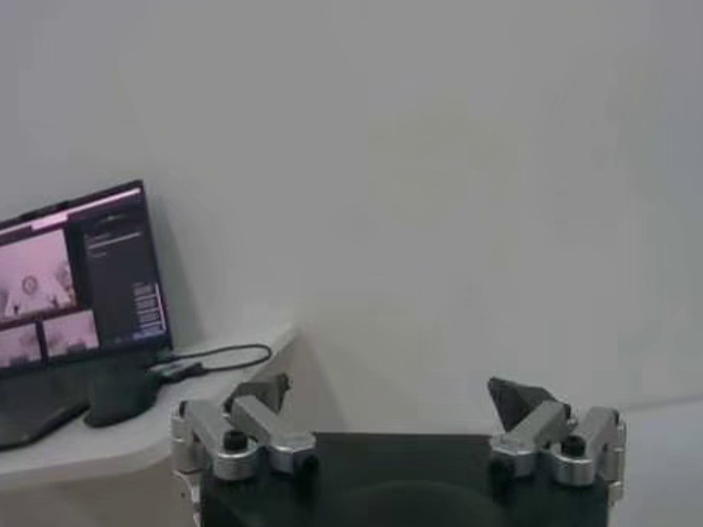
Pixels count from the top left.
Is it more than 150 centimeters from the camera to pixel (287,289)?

no

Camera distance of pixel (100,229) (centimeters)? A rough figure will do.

77 centimeters

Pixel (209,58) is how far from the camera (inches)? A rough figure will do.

29 inches

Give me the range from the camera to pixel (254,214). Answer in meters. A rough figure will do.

0.74 meters

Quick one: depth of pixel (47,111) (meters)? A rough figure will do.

0.80 meters

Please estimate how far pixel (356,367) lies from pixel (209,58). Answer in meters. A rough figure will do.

0.48 meters

